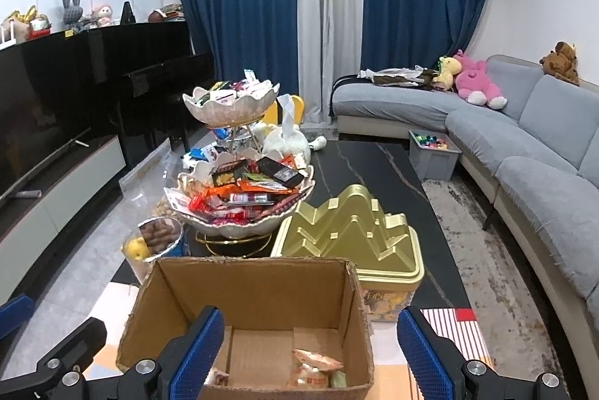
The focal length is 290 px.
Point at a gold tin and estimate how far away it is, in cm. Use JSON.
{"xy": [347, 226], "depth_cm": 34.4}
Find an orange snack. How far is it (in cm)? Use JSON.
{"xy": [312, 363], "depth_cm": 32.9}
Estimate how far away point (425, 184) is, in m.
1.553
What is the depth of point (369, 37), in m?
2.026
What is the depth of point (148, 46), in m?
1.580
